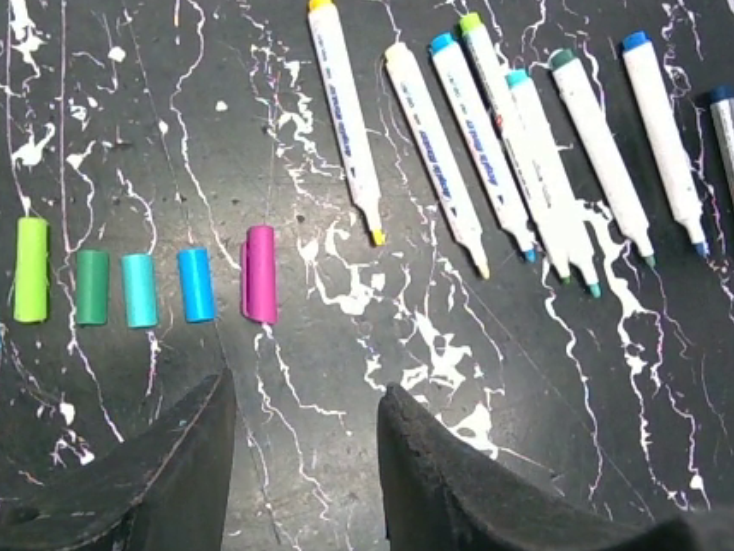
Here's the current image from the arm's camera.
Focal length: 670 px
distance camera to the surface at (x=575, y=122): 33.1 centimetres.
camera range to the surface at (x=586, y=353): 33.2 centimetres.
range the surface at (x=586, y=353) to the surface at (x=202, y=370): 18.2 centimetres.
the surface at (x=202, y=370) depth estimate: 28.5 centimetres.
